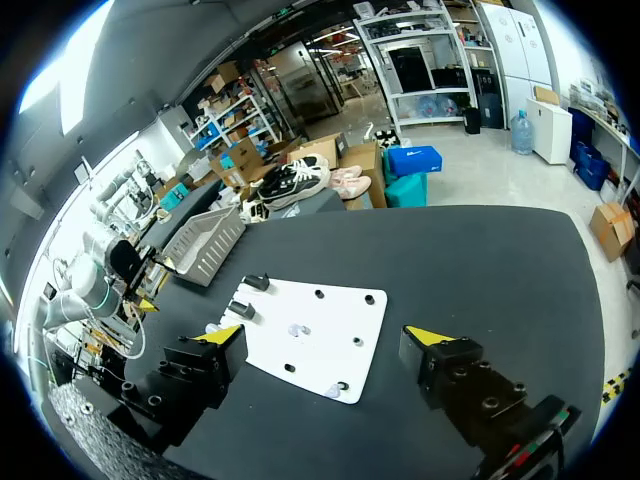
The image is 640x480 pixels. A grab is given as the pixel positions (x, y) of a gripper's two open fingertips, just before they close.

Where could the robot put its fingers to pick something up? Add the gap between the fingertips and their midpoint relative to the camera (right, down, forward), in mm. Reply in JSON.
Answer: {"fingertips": [[240, 327], [249, 297]], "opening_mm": 61, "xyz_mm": [-143, 111, 352]}

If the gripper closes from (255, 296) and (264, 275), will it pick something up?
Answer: Yes

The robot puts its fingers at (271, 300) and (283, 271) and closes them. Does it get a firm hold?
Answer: No

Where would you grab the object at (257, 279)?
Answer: [[252, 300], [267, 270]]

